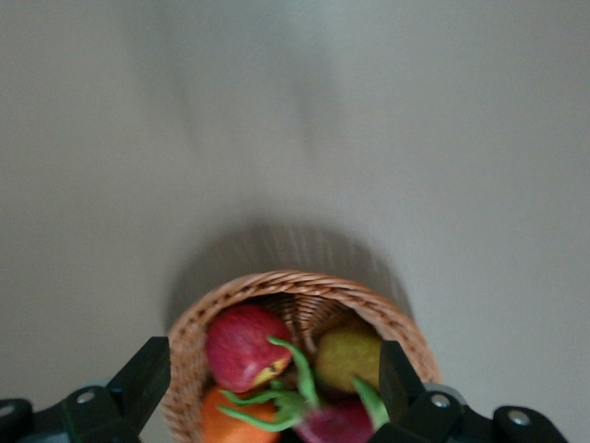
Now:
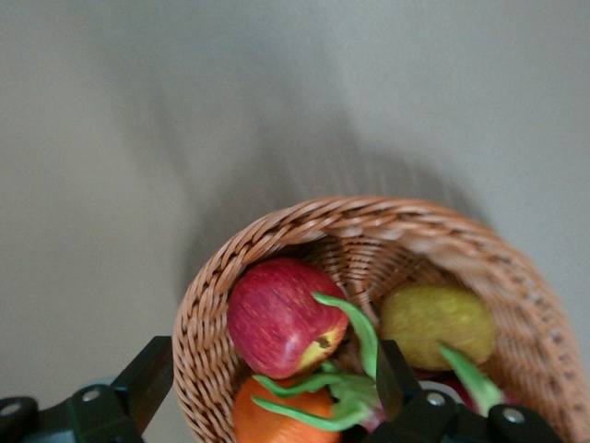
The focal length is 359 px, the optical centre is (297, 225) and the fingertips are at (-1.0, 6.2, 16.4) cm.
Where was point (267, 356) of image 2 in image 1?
[230, 377]
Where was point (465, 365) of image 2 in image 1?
[368, 391]
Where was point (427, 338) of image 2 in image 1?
[345, 370]
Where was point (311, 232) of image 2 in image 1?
[271, 291]
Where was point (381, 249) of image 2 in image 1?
[323, 300]
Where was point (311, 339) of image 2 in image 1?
[263, 367]
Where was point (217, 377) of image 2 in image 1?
[189, 385]
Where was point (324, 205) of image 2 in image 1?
[283, 276]
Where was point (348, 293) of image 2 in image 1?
[295, 329]
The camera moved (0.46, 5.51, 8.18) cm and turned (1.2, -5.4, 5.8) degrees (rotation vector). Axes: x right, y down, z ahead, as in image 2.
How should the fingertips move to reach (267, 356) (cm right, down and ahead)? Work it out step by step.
In image 1: (230, 377)
Lens distortion: small
With the camera's turn undone = (230, 377) rotated by (-1.2, 5.4, -5.8) degrees = (280, 389)
Parallax in y = 389 - 356 = 33 px
Pixels from centre = 389 - 225 = 164 px
Depth = (focal length × move down - pixels from centre × move ahead) / parallax = (359 × 5.51 - 164 × 8.18) / 33 = (1978.09 - 1341.52) / 33 = 636.57 / 33 = 19.3 cm
Right of the camera = (x - centre x) × depth / focal length = (267 - 297) × 19.3 / 359 = -1.6 cm
Down from the camera = (y - centre y) × depth / focal length = (356 - 225) × 19.3 / 359 = 7.0 cm
Offset = (right, down, depth) - fingertips = (-1.6, 7.0, 19.3) - (-1.0, 6.2, 16.4) = (-0.6, 0.8, 2.9) cm
Between the fingers? no
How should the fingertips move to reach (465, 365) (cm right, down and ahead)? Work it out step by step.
In image 1: (368, 391)
Lens distortion: small
With the camera's turn undone = (368, 391) rotated by (-1.2, 5.4, -5.8) degrees = (422, 395)
Parallax in x = 422 - 465 = -43 px
Pixels from centre = 422 - 297 = 125 px
Depth = (focal length × move right - pixels from centre × move ahead) / parallax = (359 × 0.46 - 125 × 8.18) / (-43) = (165.14 - 1022.5) / (-43) = -857.36 / (-43) = 19.9 cm
Right of the camera = (x - centre x) × depth / focal length = (465 - 297) × 19.9 / 359 = 9.3 cm
Down from the camera = (y - centre y) × depth / focal length = (365 - 225) × 19.9 / 359 = 7.8 cm
Offset = (right, down, depth) - fingertips = (9.3, 7.8, 19.9) - (-1.0, 6.2, 16.4) = (10.3, 1.6, 3.5) cm
Between the fingers? no
